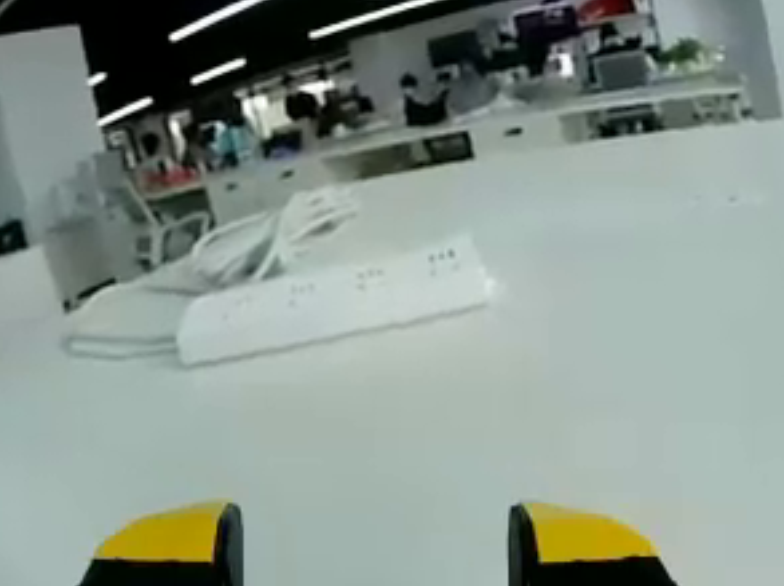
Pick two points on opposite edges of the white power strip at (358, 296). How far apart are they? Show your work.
True size ≈ 20.0 cm
Edge pixels: (178, 337), (484, 269)
Size in the image = √((484 - 178)² + (337 - 269)²) = 313 px
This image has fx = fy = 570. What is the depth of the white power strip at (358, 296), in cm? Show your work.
Depth = focal length × true size / size in the image = 570 × 20.0 / 313 = 36.4 cm
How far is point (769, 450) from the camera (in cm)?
15.0
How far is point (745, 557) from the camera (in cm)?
11.6
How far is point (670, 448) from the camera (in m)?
0.172
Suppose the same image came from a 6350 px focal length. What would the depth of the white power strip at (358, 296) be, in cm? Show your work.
Depth = focal length × true size / size in the image = 6350 × 20.0 / 313 = 405.8 cm
